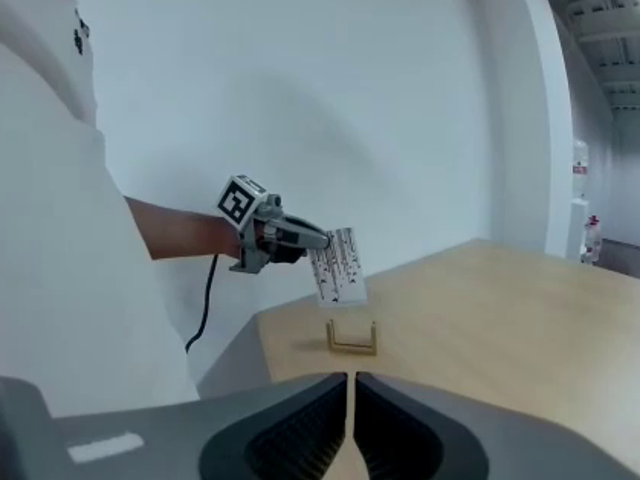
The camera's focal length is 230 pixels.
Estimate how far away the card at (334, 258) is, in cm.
40.8
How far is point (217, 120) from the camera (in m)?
0.462
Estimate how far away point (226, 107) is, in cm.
46.3
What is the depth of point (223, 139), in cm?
48.1
